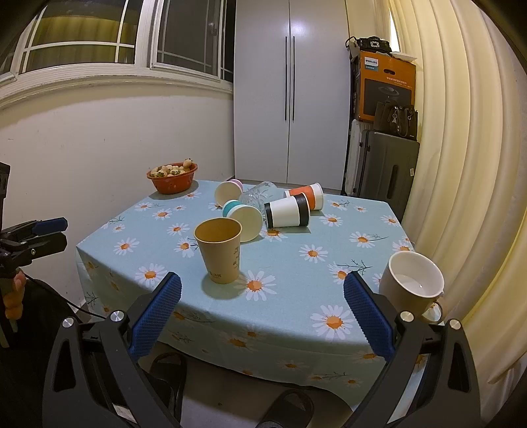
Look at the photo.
The estimate for the length of the brown paper cup @ x=220, y=227 is 4.0 in.
The beige mug @ x=412, y=282 and the brown paper cup @ x=220, y=227 are 13.1 in apart.
Edge to edge, the brown paper cup @ x=220, y=227 spans 2.2 in.
Seen from the camera, the brown paper cup @ x=220, y=227 lies at a depth of 12.3 in.
Out of the beige mug @ x=412, y=282 and the teal-banded cup @ x=249, y=216, closest to the camera is the beige mug.
